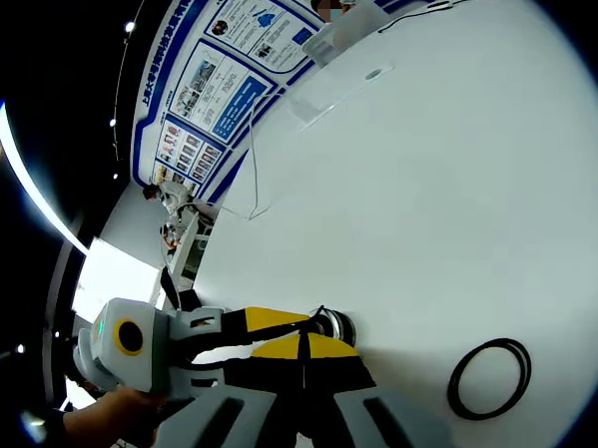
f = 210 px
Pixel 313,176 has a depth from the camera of 29cm.
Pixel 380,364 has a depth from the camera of 10cm.
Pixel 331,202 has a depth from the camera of 23cm.
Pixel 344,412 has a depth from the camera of 4cm.
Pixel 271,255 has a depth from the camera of 28cm.
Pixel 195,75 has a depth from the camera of 171cm.
